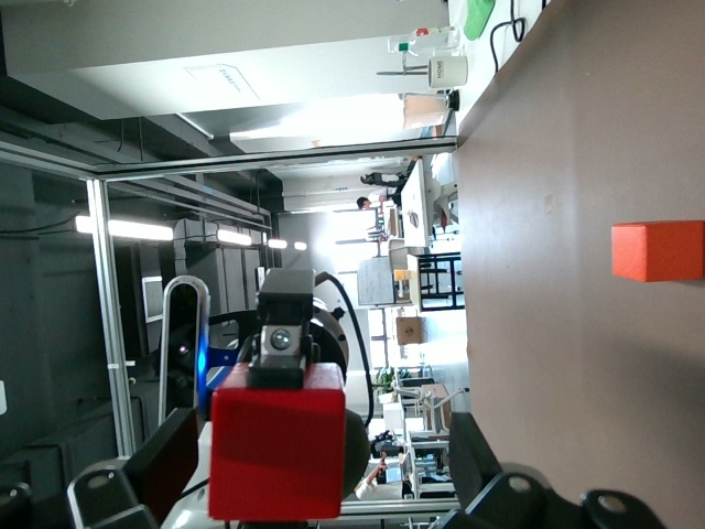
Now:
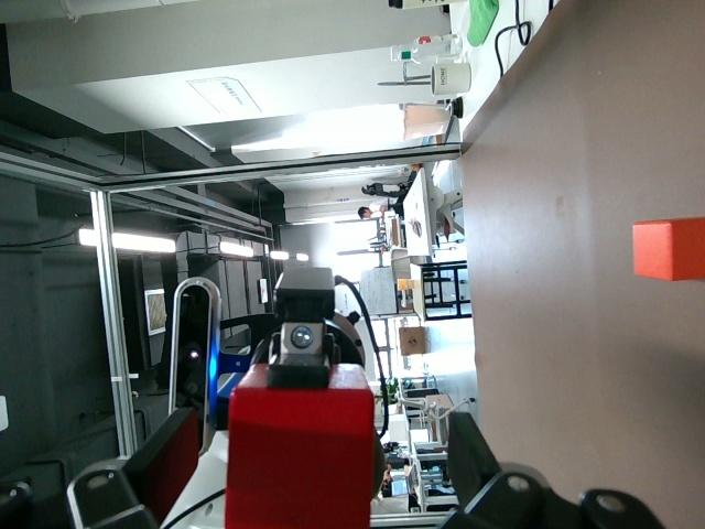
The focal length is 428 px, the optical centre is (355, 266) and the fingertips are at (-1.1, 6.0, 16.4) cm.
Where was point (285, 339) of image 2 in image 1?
[265, 342]
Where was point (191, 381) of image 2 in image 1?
[181, 375]
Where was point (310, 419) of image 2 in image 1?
[282, 416]
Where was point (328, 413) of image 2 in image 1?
[303, 412]
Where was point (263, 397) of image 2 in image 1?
[243, 396]
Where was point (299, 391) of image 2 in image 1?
[276, 391]
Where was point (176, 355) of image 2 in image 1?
[166, 351]
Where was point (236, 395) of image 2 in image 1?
[218, 394]
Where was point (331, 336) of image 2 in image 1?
[309, 337]
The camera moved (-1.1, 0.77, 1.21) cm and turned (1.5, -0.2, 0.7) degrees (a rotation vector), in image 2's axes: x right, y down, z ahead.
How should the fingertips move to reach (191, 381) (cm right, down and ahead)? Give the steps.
Match in image 1: (181, 375)
Lens distortion: small
Corrected for the turn = (181, 375) rotated by (-1.5, 0.2, -0.7) degrees = (183, 389)
Shift in x = 183 - 191 = -8 px, too small to triangulate
Depth: about 28.7 cm
Right of the camera = (x - centre x) * depth / focal length = (191 - 355) * 28.7 / 428 = -11.0 cm
Down from the camera = (y - centre y) * depth / focal length = (381 - 266) * 28.7 / 428 = 7.7 cm
Offset = (right, down, depth) - fingertips = (-11.0, 7.7, 28.7) - (-1.1, 6.0, 16.4) = (-9.9, 1.7, 12.3) cm
Between the fingers? no
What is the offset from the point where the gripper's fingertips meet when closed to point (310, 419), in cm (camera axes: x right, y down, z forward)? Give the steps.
Match in image 1: (282, 416)
Lens distortion: small
Corrected for the turn = (282, 416) rotated by (-1.5, 0.2, -0.7) degrees = (285, 429)
Shift in x = 285 - 310 = -25 px
Pixels from centre = 285 - 355 = -70 px
Depth = (focal length * move right - pixels from centre * move ahead) / shift = (428 * (-1.1) - (-70) * 1.21) / (-25) = (-470.8 - (-84.7)) / (-25) = -386.1 / (-25) = 15.4 cm
Right of the camera = (x - centre x) * depth / focal length = (310 - 355) * 15.4 / 428 = -1.6 cm
Down from the camera = (y - centre y) * depth / focal length = (419 - 266) * 15.4 / 428 = 5.5 cm
Offset = (right, down, depth) - fingertips = (-1.6, 5.5, 15.4) - (-1.1, 6.0, 16.4) = (-0.5, -0.5, -1.0) cm
Between the fingers? yes
